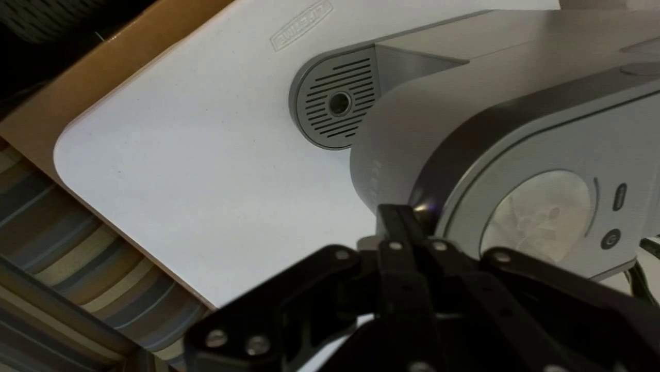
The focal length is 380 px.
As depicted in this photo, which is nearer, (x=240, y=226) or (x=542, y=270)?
(x=542, y=270)

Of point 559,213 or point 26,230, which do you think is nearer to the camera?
point 559,213

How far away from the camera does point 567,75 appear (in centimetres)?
18.6

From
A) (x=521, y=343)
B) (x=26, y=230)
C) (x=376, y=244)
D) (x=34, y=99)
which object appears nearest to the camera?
(x=521, y=343)

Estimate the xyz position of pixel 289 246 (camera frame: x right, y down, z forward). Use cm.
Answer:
(-5.6, 8.2, 52.6)

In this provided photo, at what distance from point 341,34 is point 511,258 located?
0.365 meters

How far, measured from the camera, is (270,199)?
1.595 feet

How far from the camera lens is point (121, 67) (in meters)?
0.395

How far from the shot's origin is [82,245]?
1.601 feet

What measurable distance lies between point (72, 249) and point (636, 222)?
57.3 centimetres

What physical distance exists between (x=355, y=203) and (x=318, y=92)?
17.5 centimetres

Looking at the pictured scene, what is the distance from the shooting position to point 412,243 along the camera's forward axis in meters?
0.135

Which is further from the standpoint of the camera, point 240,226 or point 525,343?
point 240,226

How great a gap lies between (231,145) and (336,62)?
152mm

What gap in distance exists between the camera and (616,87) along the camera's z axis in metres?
0.167

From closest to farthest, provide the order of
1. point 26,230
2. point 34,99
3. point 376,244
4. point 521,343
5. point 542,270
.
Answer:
point 521,343
point 542,270
point 376,244
point 34,99
point 26,230

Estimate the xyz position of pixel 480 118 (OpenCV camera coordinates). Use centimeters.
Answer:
(6.7, -3.1, 16.9)

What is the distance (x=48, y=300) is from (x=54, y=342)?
0.105 metres

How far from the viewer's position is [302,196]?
1.638 feet

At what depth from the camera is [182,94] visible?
39.8 centimetres

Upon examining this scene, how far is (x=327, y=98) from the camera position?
431 millimetres

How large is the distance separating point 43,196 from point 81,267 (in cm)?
10.9

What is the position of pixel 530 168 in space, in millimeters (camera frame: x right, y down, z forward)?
(86, -8, 163)
